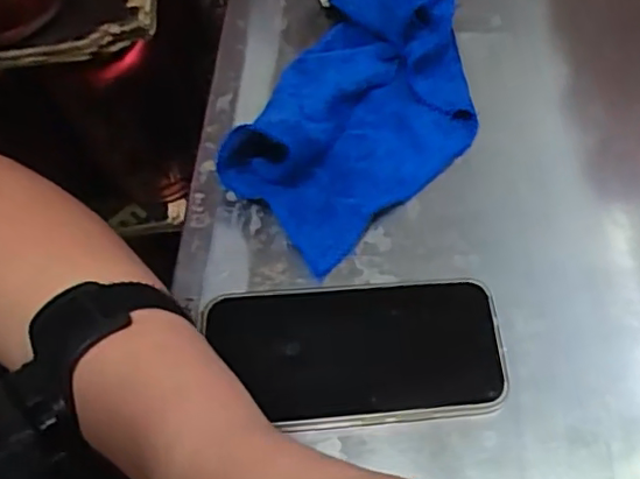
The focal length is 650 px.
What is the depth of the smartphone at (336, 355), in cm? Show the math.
Edge pixels: (210, 344), (496, 323)
Real span across the view ≈ 15.2 cm
Span in the image = sqrt((496 - 210)^2 + (344 - 323)^2) = 287 px
Depth = focal length * real span / span in the image = 650 * 15.2 / 287 = 34.4 cm
